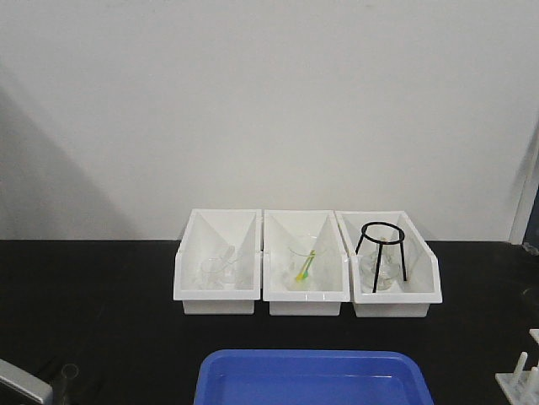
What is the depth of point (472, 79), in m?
0.86
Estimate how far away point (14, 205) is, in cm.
97.3
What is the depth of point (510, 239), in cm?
99.7
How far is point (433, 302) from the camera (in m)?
0.74
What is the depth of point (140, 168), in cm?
94.0
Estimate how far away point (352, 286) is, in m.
0.74
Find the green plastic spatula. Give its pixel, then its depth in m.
(306, 275), 0.847 m
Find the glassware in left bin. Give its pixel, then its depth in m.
(226, 272), 0.879 m
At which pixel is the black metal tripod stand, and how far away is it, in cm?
(364, 227), 90.9 cm
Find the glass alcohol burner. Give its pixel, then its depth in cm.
(369, 249), 93.9 cm
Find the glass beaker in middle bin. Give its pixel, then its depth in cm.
(305, 251), 92.9 cm
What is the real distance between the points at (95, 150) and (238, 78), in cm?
36.1
